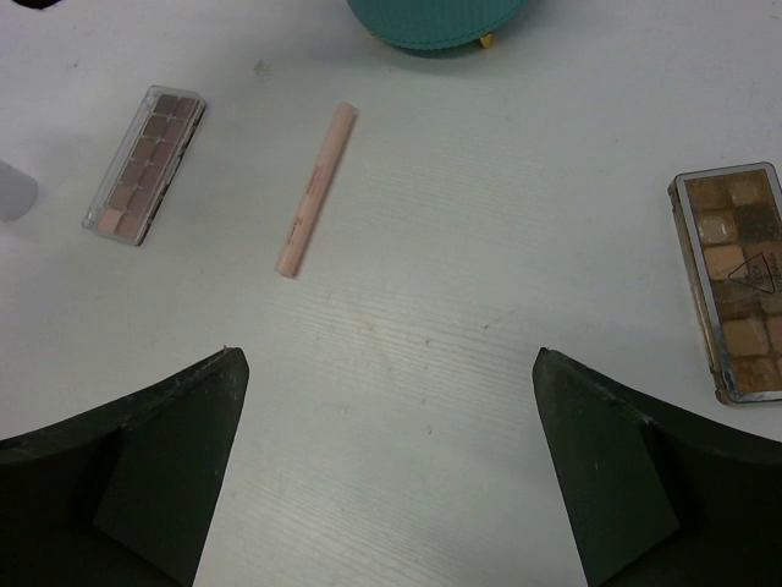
Operator: Please find the distance between the palette at (137, 180) and the gripper's fingertips. Reply in plain English.
Robot: The distance separating the palette at (137, 180) from the fingertips is 31.3 centimetres.
Operator: Tell me the along-axis distance from the gripper's tips to the pink stick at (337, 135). Reply in plain English.
Robot: In the gripper's forward direction, the gap from the tips to the pink stick measures 22.4 centimetres.
Operator: L/R offset to the pink stick from the tips? Reply in plain English.
Robot: Seen from the wrist camera, the pink stick is offset from the fingertips by 3.6 centimetres left.
Operator: how far left or right do the fingers have to go to be in line with the white bottle
Reply in plain English.
Robot: The left/right gap between the gripper fingers and the white bottle measures 30.0 centimetres left.
